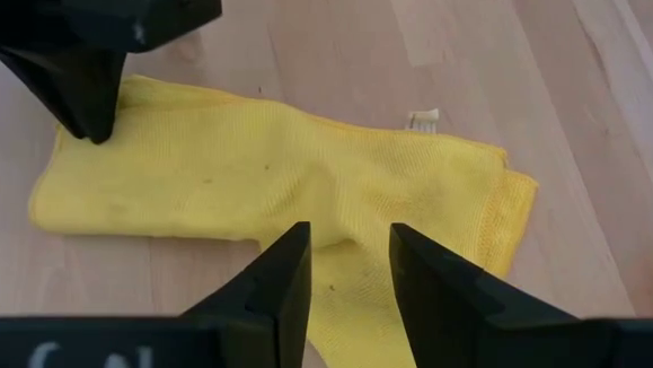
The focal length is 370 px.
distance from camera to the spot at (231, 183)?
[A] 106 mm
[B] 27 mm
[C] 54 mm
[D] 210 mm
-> [D]
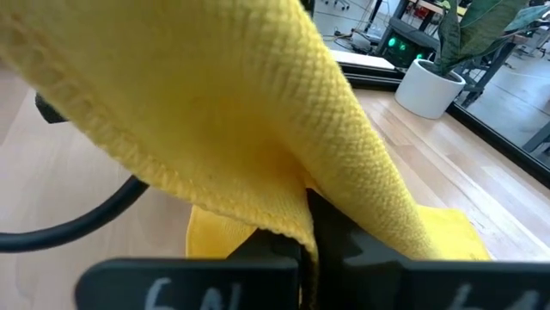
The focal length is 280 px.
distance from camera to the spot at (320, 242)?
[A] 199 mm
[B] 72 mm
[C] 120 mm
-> [B]
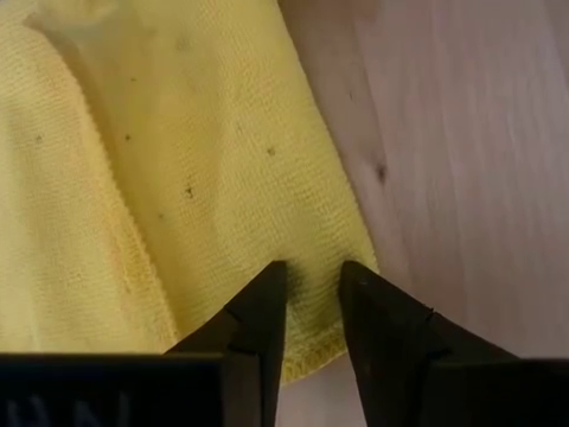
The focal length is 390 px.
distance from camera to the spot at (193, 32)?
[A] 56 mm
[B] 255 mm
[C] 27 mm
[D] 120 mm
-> [D]
